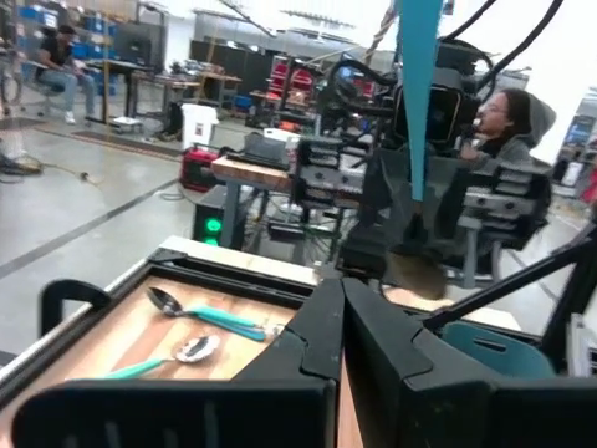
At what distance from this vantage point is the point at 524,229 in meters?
0.295

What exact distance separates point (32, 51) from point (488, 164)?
227.43 inches

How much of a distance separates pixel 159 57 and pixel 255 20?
49.86 inches

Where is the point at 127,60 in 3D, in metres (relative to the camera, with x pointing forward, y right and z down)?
(4.949, -2.092, -2.000)

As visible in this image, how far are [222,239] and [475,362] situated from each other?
202.5 centimetres

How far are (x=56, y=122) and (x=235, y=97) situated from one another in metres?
2.397

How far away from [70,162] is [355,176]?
15.011 feet

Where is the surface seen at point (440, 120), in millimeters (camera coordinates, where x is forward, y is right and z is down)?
(297, 106, -77)

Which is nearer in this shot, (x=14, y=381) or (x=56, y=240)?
(x=14, y=381)

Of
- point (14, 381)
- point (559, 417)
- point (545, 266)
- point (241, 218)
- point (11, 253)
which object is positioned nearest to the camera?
point (559, 417)

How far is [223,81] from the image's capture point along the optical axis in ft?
16.313

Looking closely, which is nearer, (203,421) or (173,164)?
(203,421)

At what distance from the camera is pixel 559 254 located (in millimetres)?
634

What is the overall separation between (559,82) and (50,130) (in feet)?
20.459

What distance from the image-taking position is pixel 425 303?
804 millimetres

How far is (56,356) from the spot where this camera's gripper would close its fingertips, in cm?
52.4

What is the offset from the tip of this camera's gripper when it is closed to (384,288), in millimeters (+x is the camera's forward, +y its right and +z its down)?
(726, 168, 114)

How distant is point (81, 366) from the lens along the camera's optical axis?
50.1cm

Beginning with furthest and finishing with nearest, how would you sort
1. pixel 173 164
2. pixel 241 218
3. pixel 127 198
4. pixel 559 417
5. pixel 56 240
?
pixel 173 164 → pixel 127 198 → pixel 56 240 → pixel 241 218 → pixel 559 417

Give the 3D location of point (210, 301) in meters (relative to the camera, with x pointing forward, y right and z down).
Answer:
(0.692, -0.150, 0.133)

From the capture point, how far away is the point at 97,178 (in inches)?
152.54

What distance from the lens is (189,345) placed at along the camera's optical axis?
57.3 cm

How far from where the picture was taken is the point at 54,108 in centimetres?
512.6

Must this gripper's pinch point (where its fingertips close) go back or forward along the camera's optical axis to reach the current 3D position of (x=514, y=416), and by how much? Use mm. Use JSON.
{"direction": "back", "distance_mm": 74}

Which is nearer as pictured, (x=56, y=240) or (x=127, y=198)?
(x=56, y=240)

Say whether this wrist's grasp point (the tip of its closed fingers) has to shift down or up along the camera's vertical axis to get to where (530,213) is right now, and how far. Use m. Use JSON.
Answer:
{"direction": "up", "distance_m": 0.028}

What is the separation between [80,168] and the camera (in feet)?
13.279
